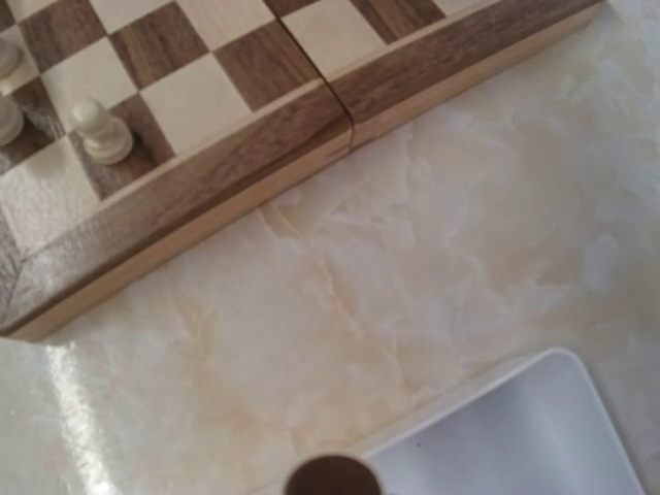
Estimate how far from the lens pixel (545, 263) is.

19.7 cm

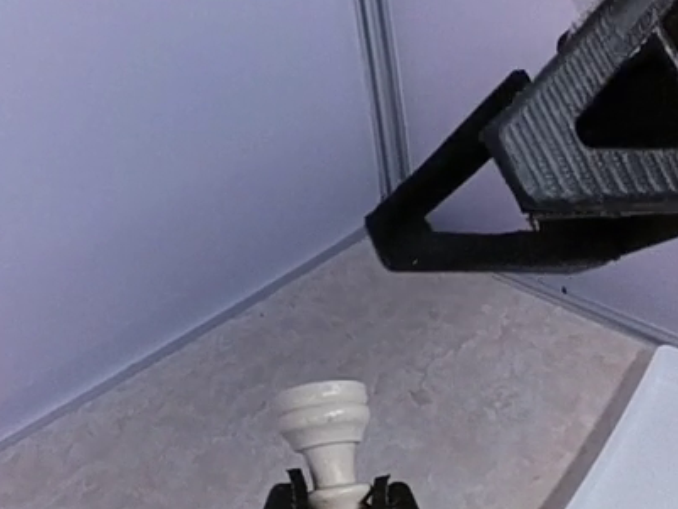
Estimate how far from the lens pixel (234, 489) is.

45.5 cm

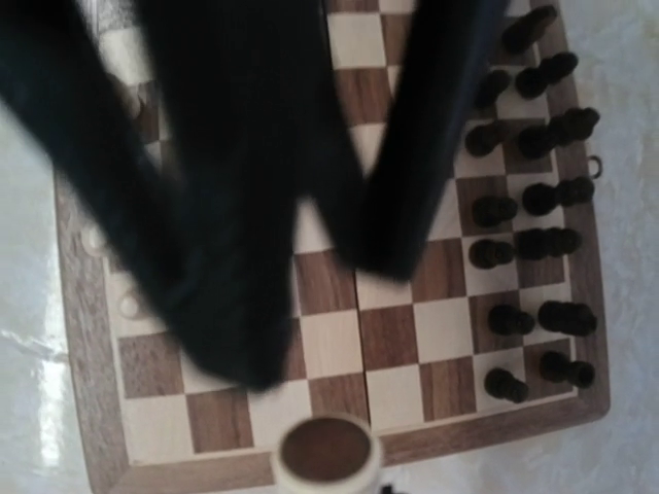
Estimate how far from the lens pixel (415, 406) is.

25.9 cm

